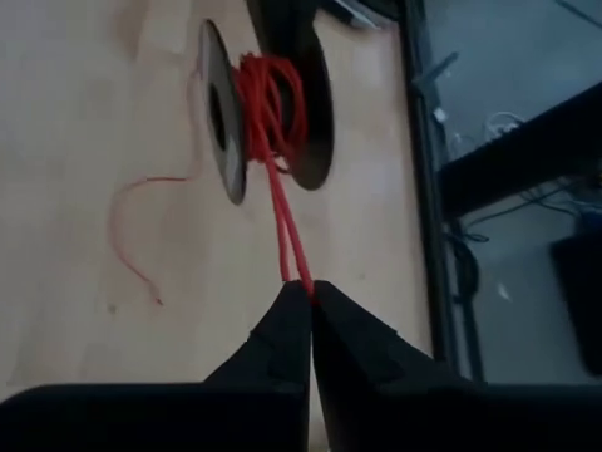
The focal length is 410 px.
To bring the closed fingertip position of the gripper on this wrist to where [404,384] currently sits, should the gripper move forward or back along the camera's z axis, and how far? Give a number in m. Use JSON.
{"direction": "back", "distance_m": 0.053}

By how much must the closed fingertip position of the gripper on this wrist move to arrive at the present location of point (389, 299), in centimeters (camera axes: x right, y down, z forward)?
(9.1, 5.9, 33.3)

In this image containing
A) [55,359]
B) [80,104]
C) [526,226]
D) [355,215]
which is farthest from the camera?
[526,226]

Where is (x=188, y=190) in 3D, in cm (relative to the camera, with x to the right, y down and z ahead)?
(-10.4, -3.3, 36.9)

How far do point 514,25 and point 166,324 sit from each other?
2930 millimetres

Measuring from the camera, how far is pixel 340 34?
1.769ft

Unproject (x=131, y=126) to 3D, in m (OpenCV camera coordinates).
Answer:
(-0.156, -0.091, 0.361)

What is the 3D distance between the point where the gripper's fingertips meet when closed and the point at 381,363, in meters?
0.047

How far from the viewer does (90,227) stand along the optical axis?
0.318m

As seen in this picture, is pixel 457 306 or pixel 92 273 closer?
pixel 92 273

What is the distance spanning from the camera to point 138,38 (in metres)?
0.392

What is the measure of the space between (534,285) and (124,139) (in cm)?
191.8

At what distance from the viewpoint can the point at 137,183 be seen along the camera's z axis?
347 millimetres

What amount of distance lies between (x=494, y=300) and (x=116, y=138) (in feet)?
5.490

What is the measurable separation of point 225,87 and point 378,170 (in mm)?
370

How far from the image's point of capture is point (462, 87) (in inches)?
82.00

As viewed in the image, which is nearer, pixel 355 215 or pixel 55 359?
pixel 55 359

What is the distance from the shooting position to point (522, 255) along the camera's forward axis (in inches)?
73.21

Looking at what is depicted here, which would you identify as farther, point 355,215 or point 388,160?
point 388,160

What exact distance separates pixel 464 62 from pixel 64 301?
231.9 centimetres

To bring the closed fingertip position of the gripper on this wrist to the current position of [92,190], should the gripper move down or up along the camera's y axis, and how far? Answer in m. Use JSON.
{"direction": "up", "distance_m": 0.049}

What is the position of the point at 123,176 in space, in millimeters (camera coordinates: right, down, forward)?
(-155, -43, 344)

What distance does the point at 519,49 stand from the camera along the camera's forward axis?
8.156ft

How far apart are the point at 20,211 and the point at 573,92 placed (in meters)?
3.123

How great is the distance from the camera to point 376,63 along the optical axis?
557mm

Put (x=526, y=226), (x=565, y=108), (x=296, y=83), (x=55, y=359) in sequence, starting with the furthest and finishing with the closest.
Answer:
(x=526, y=226), (x=565, y=108), (x=55, y=359), (x=296, y=83)

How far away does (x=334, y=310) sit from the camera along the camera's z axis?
8.4 cm
